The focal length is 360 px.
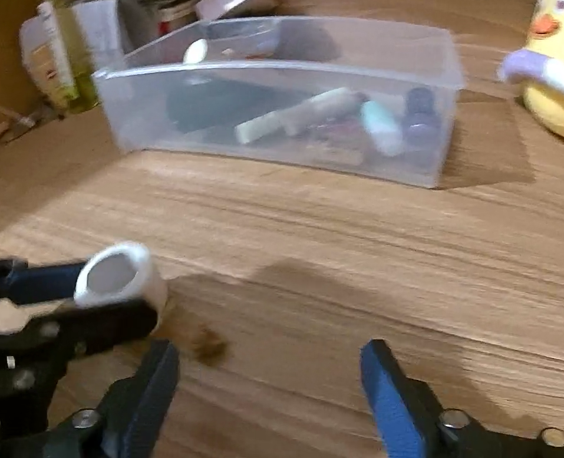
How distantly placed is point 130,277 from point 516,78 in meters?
0.34

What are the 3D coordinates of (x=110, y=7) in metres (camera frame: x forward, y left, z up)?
(0.307, 0.179, 0.242)

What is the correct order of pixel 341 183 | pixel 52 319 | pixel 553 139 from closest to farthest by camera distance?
pixel 52 319, pixel 341 183, pixel 553 139

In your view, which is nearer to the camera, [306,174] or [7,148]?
[306,174]

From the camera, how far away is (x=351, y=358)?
5.51 inches

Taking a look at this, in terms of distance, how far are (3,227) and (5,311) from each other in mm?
105

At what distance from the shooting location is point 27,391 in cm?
7.0

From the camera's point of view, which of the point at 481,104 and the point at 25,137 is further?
the point at 25,137

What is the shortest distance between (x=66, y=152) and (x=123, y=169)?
10.6 cm

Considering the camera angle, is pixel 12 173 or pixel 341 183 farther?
pixel 12 173

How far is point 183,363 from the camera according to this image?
5.68 inches

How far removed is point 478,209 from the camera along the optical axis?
201mm

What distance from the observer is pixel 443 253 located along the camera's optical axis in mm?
177

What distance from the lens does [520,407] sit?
4.39 inches

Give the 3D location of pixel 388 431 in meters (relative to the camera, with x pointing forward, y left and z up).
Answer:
(0.082, -0.029, -0.052)

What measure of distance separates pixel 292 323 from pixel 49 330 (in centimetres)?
10.0

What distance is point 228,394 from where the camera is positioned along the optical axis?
0.434 ft

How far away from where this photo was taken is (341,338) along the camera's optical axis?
0.485ft

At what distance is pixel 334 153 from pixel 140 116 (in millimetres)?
152

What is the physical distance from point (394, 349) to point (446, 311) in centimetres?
3.3

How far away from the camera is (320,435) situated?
11.7cm

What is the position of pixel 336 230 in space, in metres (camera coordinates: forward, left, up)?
(0.197, -0.030, -0.001)

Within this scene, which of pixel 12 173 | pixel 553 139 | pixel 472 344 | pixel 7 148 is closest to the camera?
pixel 472 344
